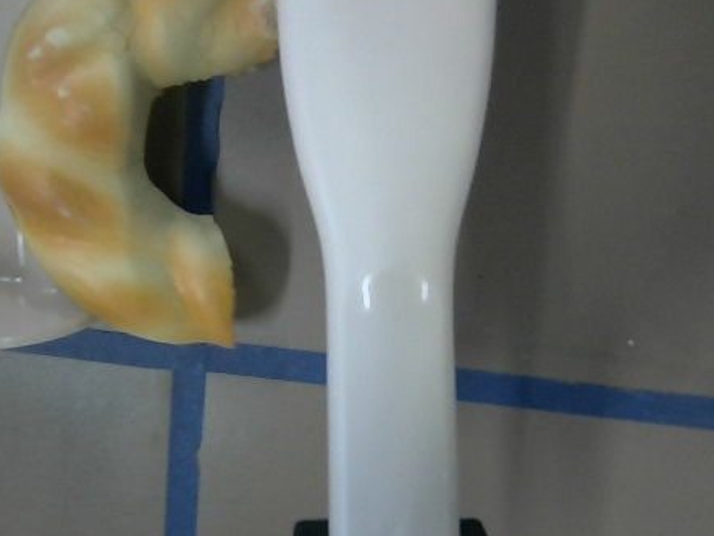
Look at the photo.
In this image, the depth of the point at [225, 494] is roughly 22.6 cm.
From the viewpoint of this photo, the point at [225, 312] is 18.5 cm away.
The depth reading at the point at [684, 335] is 21.0 cm.
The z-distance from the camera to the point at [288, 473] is 22.4 cm.
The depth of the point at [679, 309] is 20.9 cm.
